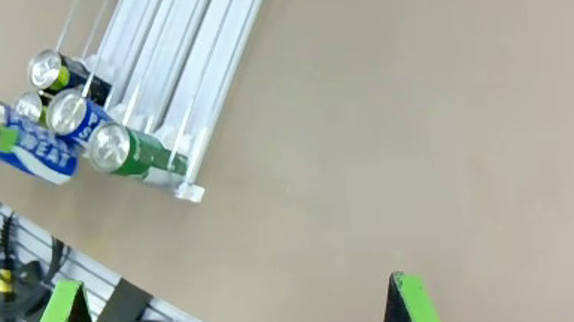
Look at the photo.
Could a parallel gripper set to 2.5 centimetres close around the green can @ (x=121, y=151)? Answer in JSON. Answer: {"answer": false}
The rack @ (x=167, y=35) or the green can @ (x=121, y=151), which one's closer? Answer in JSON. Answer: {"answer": "green can"}
